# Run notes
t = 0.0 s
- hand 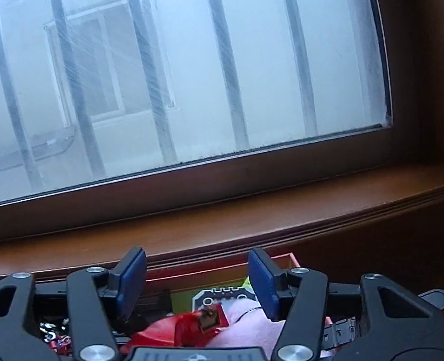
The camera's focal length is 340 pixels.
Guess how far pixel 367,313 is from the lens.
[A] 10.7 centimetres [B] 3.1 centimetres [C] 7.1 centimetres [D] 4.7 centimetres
[C] 7.1 centimetres
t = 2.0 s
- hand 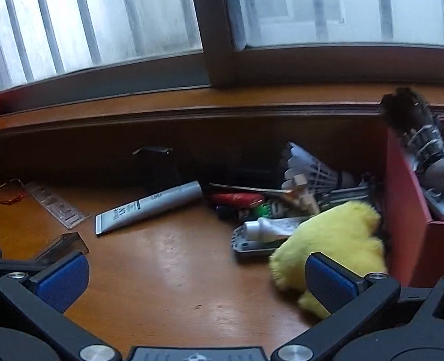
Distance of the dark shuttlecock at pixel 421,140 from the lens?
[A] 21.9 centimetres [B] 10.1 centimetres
[A] 21.9 centimetres
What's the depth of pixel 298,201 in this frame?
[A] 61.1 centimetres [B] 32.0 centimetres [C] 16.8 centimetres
[B] 32.0 centimetres
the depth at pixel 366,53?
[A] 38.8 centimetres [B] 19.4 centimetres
[A] 38.8 centimetres
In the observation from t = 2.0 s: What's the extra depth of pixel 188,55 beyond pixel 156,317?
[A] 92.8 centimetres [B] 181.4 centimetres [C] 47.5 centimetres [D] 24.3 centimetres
[D] 24.3 centimetres
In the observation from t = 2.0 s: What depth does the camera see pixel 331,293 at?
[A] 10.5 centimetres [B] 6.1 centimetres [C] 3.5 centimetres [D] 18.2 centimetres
[A] 10.5 centimetres
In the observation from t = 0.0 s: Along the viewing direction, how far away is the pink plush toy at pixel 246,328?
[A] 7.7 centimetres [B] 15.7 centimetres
[B] 15.7 centimetres
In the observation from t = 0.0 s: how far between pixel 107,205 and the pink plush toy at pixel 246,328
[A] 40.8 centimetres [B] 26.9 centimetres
[B] 26.9 centimetres
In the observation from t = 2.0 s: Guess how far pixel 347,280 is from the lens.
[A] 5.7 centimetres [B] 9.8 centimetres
[B] 9.8 centimetres
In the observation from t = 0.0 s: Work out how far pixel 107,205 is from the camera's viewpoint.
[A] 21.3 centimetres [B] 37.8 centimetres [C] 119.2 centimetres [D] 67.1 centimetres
[B] 37.8 centimetres
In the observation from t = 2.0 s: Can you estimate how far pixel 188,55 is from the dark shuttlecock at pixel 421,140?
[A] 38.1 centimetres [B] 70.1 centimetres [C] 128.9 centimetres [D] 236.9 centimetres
[A] 38.1 centimetres
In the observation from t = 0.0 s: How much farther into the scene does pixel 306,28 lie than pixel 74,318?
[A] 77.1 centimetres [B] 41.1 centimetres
[B] 41.1 centimetres
